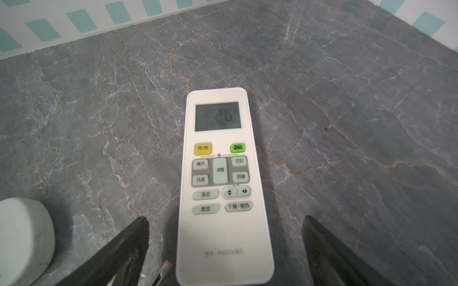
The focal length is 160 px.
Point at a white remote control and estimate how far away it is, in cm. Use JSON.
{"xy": [223, 247], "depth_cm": 9.3}
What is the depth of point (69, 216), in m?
0.118
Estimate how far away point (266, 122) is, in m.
0.150
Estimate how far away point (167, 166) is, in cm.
13.4
